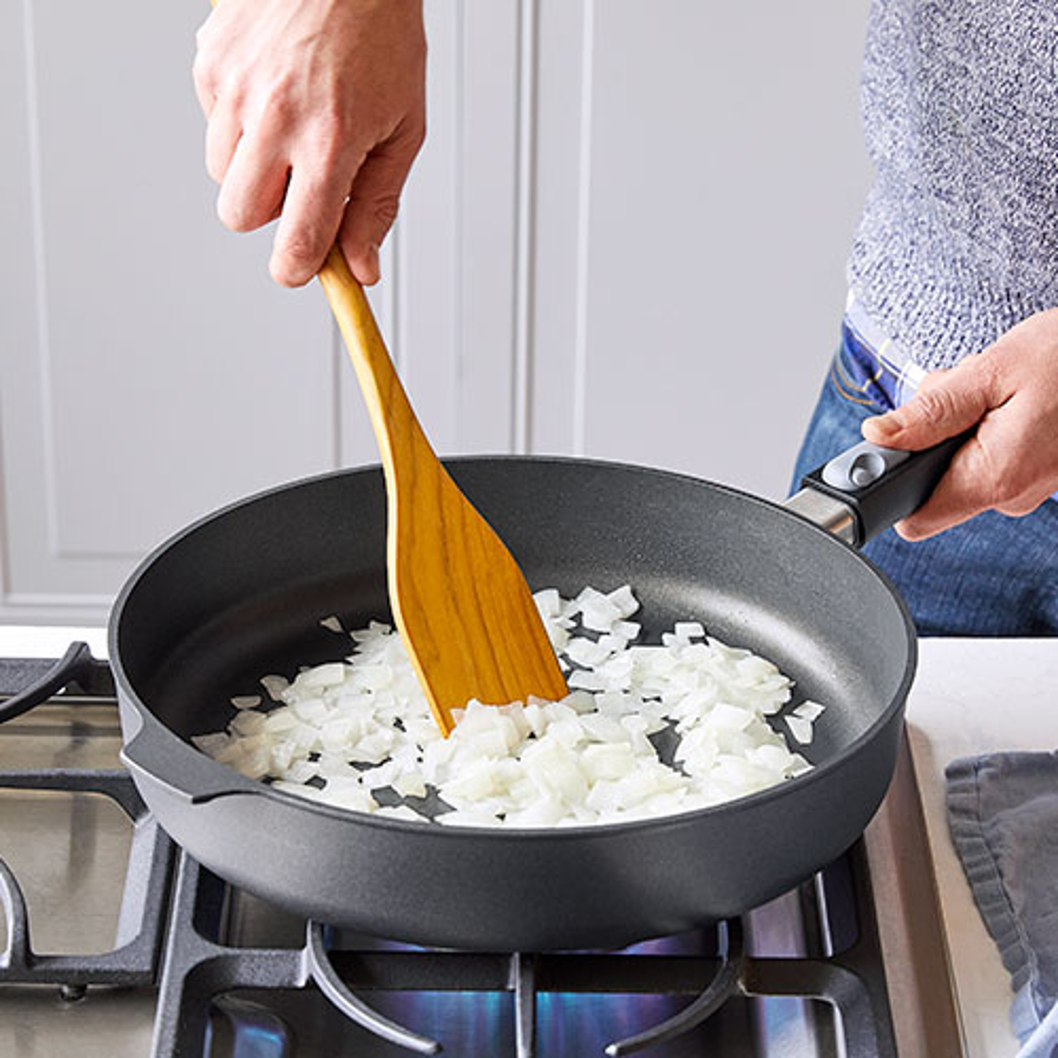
(1) What does the pan rim measure lengthwise? No need to be exact.
Solution: approximately 0.24 m
(2) For a two-finger grasp, how wide is the pan handle @ (870, 487)? No need to be exact.
Solution: approximately 0.03 m
(3) Between the spatula handle @ (371, 362) and the pan rim, which is further from where the shot was taken?
Solution: the spatula handle
(4) Depth reading at the wooden spatula? No need to be exact.
Solution: approximately 0.97 m
(5) So how far is the wooden spatula @ (443, 549) from the pan handle @ (870, 487)? No need to be exact.
Solution: approximately 0.16 m
